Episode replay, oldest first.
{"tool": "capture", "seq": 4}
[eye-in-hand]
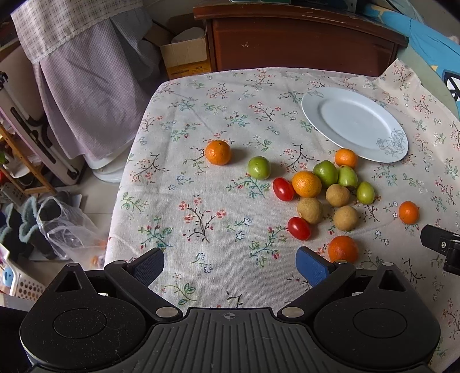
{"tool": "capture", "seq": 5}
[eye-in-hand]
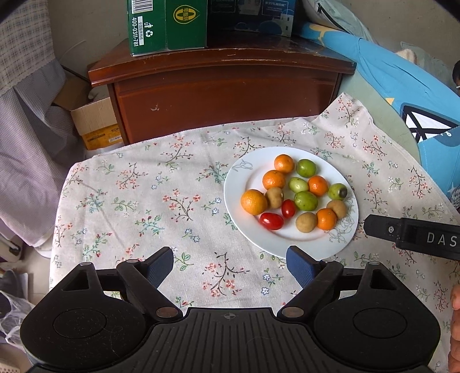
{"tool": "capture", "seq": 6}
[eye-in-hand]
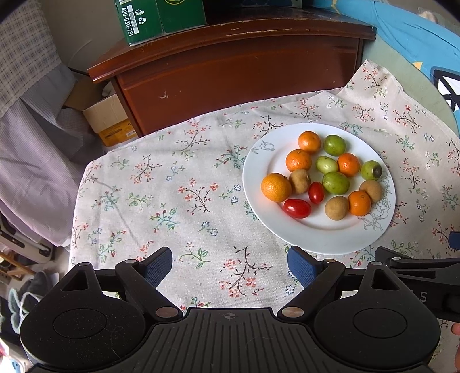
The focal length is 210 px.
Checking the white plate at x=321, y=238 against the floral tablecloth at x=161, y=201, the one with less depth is the white plate.
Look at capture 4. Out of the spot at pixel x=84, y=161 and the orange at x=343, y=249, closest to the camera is the orange at x=343, y=249.
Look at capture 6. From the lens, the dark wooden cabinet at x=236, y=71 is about 300 mm away.
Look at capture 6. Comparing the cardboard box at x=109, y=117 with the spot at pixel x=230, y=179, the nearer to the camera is the spot at pixel x=230, y=179.
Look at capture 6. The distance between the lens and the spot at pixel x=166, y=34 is 218 mm.
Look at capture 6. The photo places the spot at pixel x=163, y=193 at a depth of 285 mm.
